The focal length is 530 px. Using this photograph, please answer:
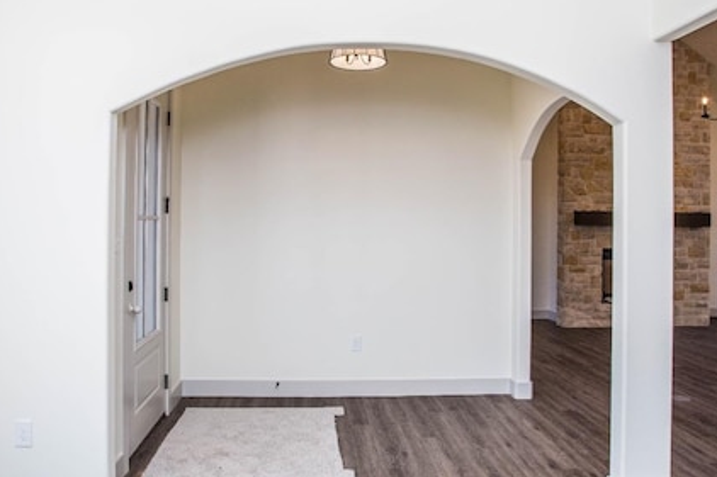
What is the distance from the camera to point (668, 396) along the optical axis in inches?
109

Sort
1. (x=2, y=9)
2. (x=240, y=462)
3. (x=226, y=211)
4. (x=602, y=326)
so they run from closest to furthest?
(x=2, y=9), (x=240, y=462), (x=226, y=211), (x=602, y=326)

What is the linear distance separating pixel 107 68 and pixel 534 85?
2.99 m

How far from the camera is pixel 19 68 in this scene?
2.49 meters

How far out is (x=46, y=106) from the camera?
2509mm

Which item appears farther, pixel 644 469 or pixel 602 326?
pixel 602 326

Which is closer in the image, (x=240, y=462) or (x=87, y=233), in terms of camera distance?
(x=87, y=233)

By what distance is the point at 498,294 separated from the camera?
4557 mm

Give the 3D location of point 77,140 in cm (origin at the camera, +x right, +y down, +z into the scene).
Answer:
(-136, -48, 252)

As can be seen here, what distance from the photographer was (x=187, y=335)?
4370 mm

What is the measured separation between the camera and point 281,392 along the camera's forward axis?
443 cm

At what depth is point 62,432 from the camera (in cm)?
256

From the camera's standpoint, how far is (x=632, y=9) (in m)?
2.72

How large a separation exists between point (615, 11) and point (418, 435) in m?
2.85

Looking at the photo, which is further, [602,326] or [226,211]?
[602,326]

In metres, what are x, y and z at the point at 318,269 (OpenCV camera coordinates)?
(-0.34, 0.25, 4.45)

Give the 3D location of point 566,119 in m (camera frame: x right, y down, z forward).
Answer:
(3.02, -1.74, 7.72)

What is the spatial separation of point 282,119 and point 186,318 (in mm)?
1822

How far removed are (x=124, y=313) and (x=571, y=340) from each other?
572cm

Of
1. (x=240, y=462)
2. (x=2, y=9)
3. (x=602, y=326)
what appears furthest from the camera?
(x=602, y=326)

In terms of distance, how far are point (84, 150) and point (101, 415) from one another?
4.19ft

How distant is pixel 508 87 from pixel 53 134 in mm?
3467

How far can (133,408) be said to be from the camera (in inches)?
131
